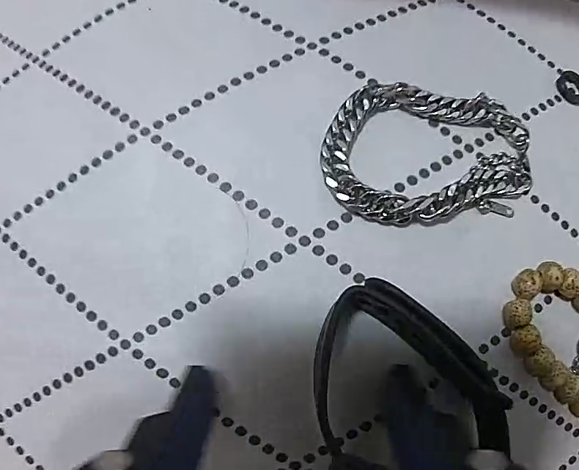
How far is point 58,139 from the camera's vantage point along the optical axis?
137 mm

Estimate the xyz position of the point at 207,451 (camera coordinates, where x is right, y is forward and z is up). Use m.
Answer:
(-0.024, 0.120, -0.063)

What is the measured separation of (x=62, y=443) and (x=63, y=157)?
94mm

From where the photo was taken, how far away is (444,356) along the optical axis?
0.113 meters

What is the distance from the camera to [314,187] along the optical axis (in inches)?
5.27

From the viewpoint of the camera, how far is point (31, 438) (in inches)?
4.68

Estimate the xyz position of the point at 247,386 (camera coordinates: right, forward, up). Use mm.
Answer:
(-12, 123, -44)

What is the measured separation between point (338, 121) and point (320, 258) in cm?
4.2

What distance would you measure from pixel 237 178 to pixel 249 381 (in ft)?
0.198

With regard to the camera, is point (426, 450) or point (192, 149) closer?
point (426, 450)

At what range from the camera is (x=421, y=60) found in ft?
0.468

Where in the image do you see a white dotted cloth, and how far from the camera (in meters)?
(37, 199), 0.133 meters

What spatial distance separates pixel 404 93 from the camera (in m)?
0.137

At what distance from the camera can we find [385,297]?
0.401 ft

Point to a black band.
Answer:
(432,335)

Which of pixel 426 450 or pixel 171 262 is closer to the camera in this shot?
pixel 426 450

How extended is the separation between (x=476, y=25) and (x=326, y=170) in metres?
0.086

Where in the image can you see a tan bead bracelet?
(578, 354)

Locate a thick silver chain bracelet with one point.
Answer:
(421, 159)

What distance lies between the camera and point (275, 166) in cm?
13.5

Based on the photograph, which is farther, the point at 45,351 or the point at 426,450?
the point at 45,351
